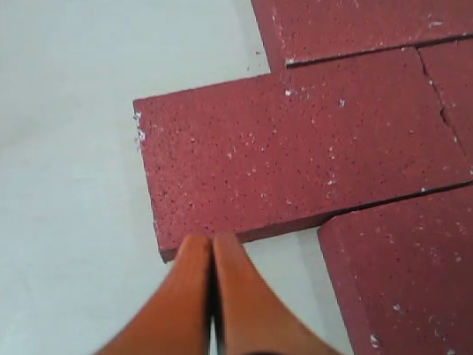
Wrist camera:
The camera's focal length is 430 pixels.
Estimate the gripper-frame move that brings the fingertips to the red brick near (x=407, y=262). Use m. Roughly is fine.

0.13 m right; 0.10 m down; 0.15 m forward

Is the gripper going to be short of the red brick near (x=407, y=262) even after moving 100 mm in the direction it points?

Yes

